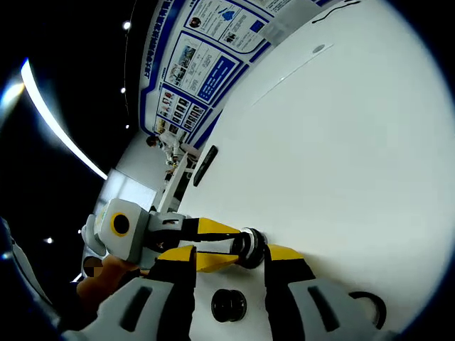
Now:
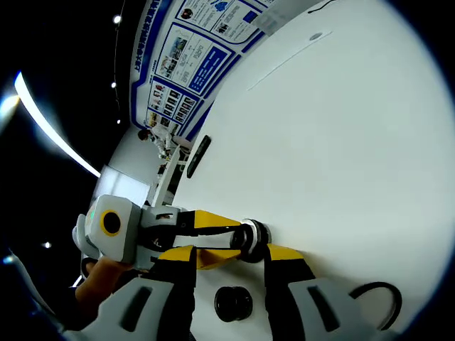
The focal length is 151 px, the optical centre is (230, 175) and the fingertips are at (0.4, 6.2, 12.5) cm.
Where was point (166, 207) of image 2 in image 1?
[172, 213]
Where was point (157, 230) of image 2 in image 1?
[163, 234]
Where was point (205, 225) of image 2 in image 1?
[207, 231]
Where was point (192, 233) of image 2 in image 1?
[195, 238]
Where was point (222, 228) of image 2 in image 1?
[223, 235]
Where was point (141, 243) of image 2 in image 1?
[146, 245]
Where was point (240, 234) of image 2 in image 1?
[239, 241]
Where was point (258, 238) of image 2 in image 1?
[255, 245]
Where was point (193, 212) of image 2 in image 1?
[197, 219]
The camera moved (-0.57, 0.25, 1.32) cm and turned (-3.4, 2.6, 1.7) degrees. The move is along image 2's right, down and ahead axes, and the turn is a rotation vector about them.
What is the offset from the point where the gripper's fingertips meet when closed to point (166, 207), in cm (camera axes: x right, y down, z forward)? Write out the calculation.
Match in image 1: (172, 213)
Lens distortion: small
Corrected for the turn = (172, 213) rotated by (3.4, -2.6, -1.7) degrees = (166, 206)
Disparity in y = 206 - 207 = -1 px, too small to triangulate
Depth: about 16.4 cm
Right of the camera: about -7.6 cm
Down from the camera: about 3.7 cm
Offset = (right, down, depth) - fingertips = (-7.6, 3.7, 16.4) - (0.4, 6.2, 12.5) = (-8.0, -2.5, 3.9) cm
Would the fingertips close on that exact spot? no
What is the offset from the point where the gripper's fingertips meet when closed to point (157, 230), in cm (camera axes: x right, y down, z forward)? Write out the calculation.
Match in image 1: (163, 234)
Lens distortion: too large to triangulate
Depth: about 15.1 cm
Right of the camera: about -8.4 cm
Down from the camera: about 6.3 cm
Offset = (right, down, depth) - fingertips = (-8.4, 6.3, 15.1) - (0.4, 6.2, 12.5) = (-8.8, 0.1, 2.6) cm
Would the fingertips close on that exact spot? no
